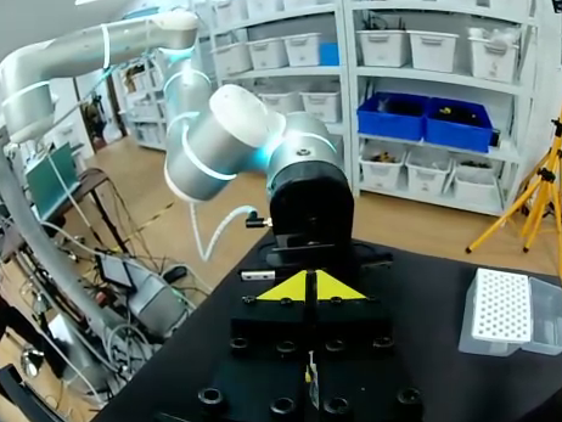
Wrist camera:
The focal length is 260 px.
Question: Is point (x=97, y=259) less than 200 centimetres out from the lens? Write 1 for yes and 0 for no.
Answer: 1

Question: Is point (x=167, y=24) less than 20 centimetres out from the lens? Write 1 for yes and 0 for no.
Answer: 0

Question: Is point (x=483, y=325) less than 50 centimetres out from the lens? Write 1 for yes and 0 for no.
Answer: 1

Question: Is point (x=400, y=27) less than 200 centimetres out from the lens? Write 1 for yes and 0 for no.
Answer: 1

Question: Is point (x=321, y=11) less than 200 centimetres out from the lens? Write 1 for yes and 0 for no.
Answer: 1

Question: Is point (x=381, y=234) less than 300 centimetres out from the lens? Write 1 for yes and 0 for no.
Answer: 1

